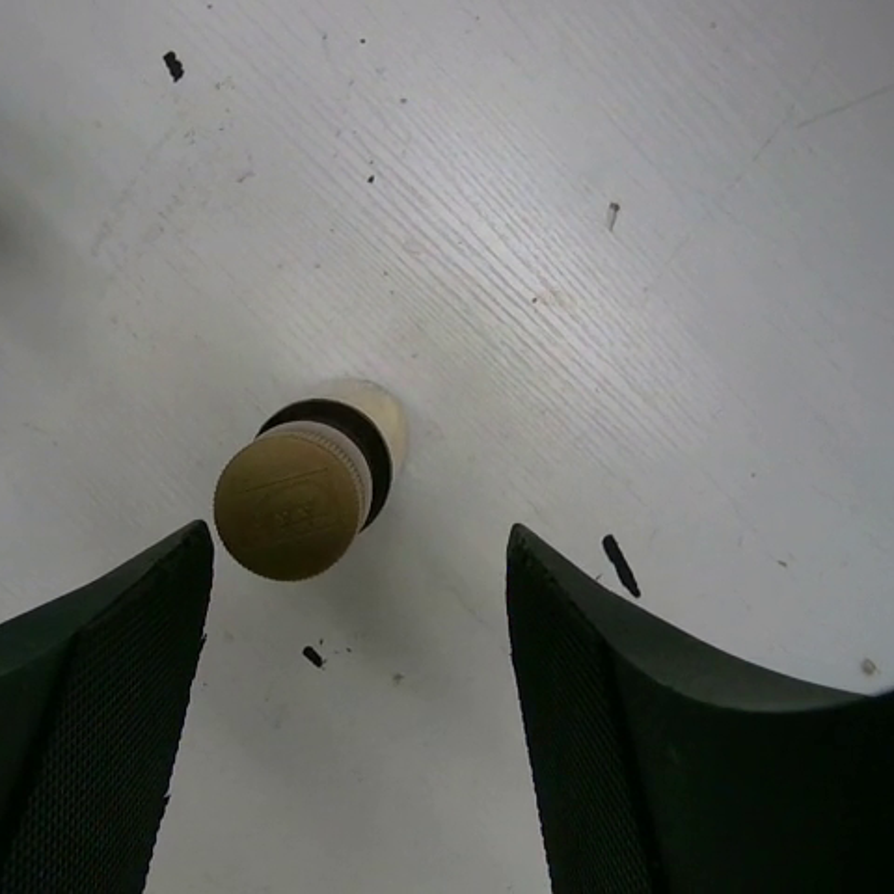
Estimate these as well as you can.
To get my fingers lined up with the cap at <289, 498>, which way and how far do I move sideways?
0.012 metres left

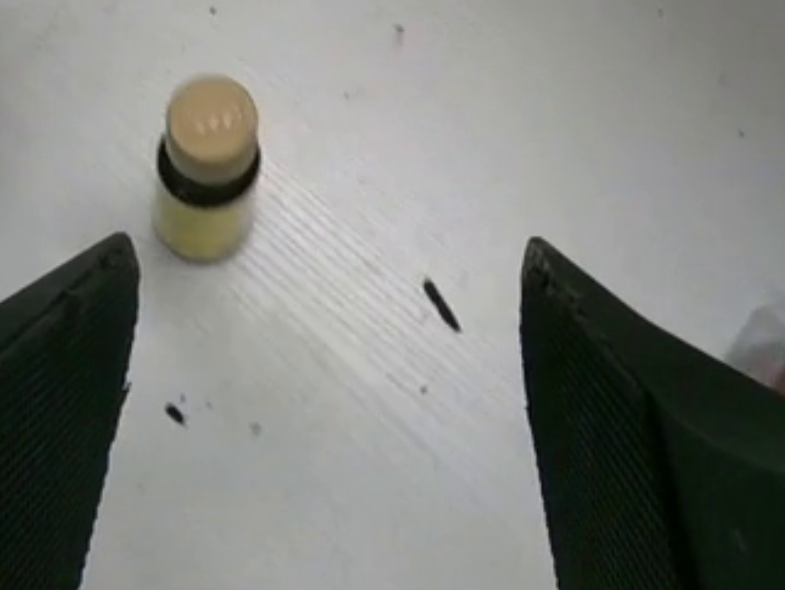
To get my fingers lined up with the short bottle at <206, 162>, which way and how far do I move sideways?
0.043 metres left

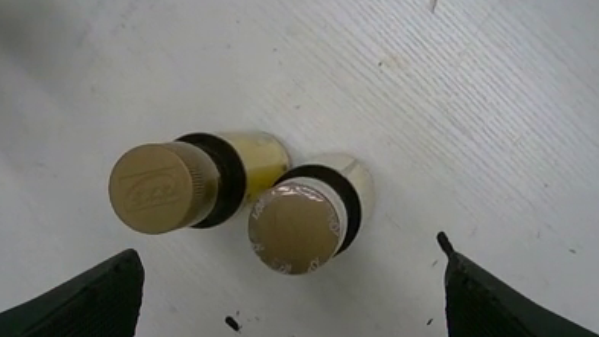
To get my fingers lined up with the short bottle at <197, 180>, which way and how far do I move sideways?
0.031 metres left

